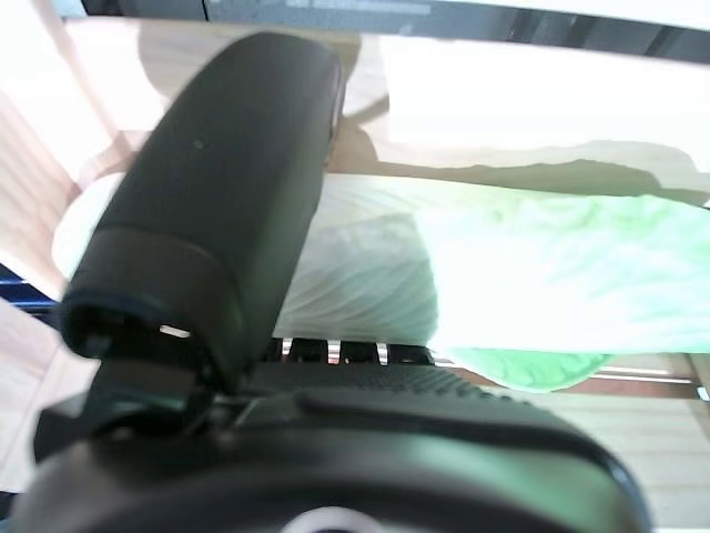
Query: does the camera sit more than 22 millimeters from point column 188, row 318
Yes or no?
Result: Yes
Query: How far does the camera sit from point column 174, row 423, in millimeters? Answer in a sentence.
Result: The range from the camera to point column 174, row 423 is 51 millimeters.
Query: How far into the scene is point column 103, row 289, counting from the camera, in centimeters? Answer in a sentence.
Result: Along the camera's viewing axis, point column 103, row 289 is 4.9 centimeters out.
